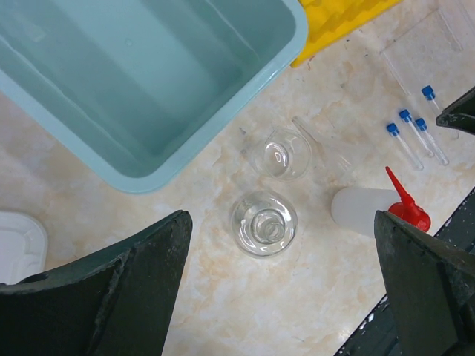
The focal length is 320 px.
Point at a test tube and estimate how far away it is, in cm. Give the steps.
Pixel: (392, 129)
Edges: (389, 123), (420, 170)
Apparent span = sqrt((420 - 389)^2 + (170 - 123)^2) = 56 px
Actual span: about 8.7 cm
Depth = focal length * actual span / apparent span = 320 * 8.7 / 56 = 49.7 cm
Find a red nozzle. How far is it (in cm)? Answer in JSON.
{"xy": [404, 207], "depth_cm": 31.7}
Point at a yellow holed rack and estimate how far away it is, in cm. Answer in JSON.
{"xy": [335, 16], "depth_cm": 42.0}
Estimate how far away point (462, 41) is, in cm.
49.9
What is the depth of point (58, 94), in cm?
30.5
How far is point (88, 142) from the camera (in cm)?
23.8
